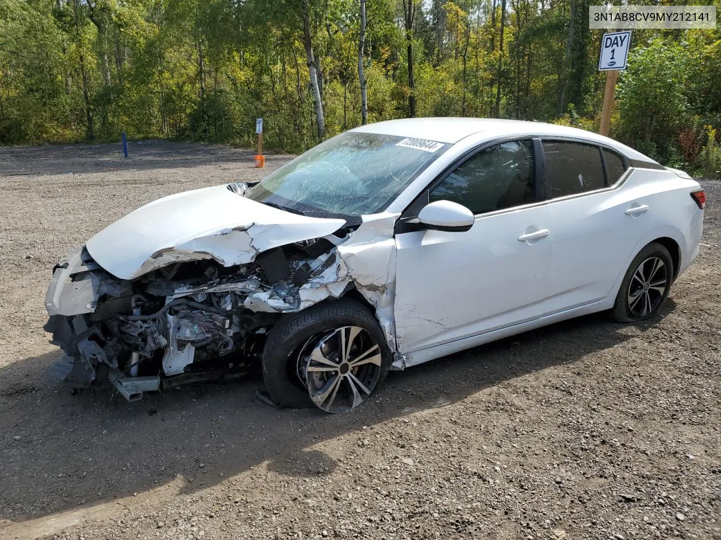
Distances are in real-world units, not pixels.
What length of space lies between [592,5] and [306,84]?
13.8 m

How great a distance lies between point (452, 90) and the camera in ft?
107

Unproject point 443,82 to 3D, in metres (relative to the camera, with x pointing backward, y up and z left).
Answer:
(-33.97, 11.48, -5.06)

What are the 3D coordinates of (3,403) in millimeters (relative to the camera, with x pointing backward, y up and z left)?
(-3643, -876, 2350)

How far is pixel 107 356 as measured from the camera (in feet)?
10.5

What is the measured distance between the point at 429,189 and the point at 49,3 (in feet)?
110

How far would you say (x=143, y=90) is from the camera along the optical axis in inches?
1229

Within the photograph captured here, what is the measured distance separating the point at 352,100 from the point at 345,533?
26755 millimetres

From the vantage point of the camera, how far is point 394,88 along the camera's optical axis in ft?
102

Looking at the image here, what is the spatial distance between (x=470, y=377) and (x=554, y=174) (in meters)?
1.61

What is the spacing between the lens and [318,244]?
3459mm

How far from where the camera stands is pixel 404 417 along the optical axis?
11.4 ft

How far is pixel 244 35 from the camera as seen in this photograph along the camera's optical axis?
22062mm

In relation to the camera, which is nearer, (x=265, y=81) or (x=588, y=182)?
(x=588, y=182)

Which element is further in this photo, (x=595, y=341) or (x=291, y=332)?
(x=595, y=341)

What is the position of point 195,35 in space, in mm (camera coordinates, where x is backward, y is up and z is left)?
(-24922, 10579, 7412)

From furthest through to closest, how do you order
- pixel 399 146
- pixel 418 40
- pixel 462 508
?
pixel 418 40, pixel 399 146, pixel 462 508

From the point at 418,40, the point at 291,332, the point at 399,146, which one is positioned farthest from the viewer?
the point at 418,40

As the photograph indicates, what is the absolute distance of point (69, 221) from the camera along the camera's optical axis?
30.0 ft

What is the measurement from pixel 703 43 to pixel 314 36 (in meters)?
13.4

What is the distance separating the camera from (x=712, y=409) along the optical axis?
141 inches

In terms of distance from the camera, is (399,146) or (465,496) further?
(399,146)

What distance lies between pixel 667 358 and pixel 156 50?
3205 cm
